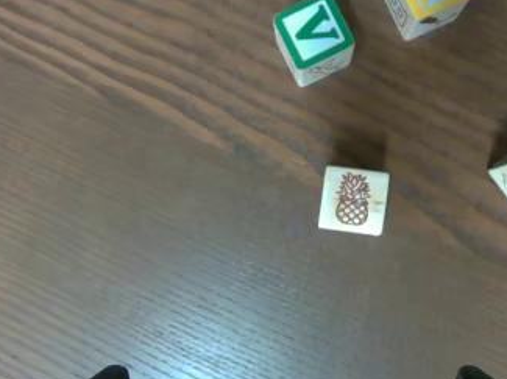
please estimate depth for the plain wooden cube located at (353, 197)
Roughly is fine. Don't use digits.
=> twenty-four centimetres
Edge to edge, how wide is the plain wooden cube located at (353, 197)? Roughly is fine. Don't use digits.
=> three centimetres
